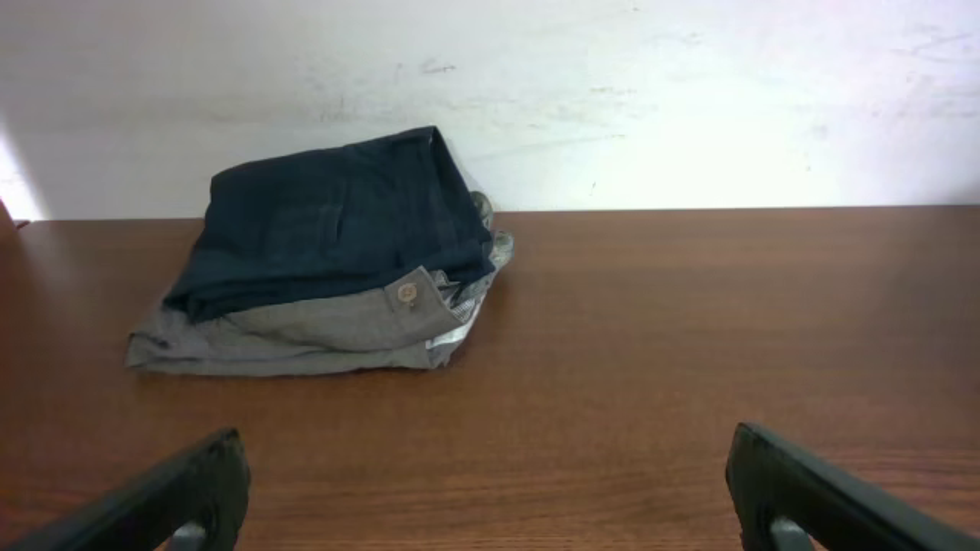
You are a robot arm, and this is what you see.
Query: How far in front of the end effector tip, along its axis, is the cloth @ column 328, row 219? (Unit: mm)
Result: 346 mm
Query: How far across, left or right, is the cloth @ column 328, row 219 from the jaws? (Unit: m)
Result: Left 0.145 m
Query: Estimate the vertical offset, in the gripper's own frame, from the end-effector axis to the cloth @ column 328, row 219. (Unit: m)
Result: Down 0.076 m
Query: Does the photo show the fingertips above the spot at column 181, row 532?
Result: Yes
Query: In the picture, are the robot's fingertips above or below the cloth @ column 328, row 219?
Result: Below
